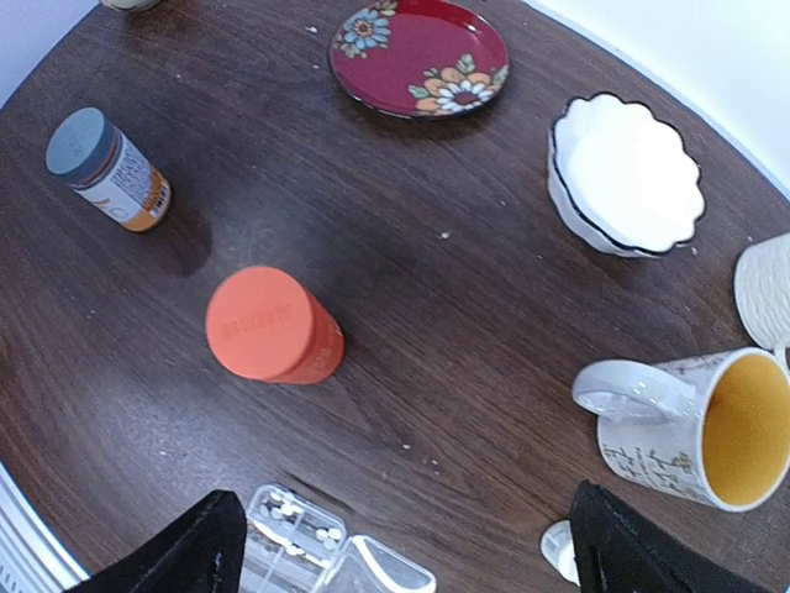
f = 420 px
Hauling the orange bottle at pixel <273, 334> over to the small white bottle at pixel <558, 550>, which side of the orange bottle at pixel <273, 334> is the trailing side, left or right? left
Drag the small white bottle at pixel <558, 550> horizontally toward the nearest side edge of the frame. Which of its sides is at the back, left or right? left
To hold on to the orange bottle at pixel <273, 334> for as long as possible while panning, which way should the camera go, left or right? left
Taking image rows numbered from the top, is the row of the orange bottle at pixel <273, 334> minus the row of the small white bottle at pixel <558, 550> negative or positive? negative
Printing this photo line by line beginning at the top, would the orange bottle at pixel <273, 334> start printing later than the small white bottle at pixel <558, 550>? no
